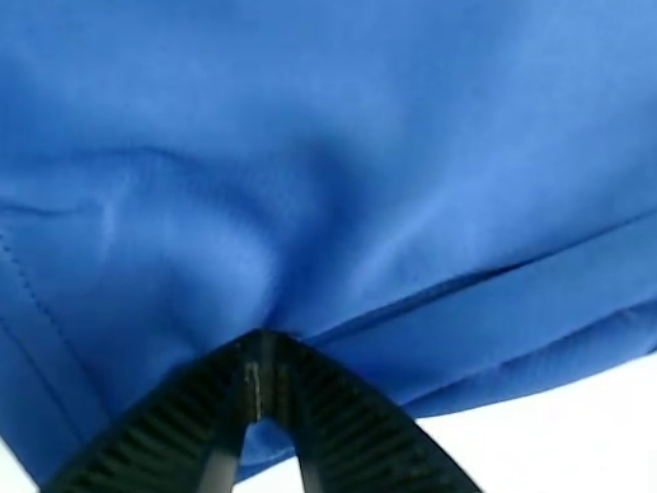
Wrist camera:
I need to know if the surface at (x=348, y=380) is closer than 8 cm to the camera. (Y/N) N
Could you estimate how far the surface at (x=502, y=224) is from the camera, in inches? Looks like 4.8 in.
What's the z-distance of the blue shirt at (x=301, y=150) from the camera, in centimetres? It's 10.8 cm away.
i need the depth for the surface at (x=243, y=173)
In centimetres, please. That's 10.8 cm.
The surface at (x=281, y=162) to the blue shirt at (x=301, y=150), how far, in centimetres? The distance is about 0.4 cm.
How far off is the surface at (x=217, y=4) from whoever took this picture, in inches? The camera is 3.8 in from the surface at (x=217, y=4).
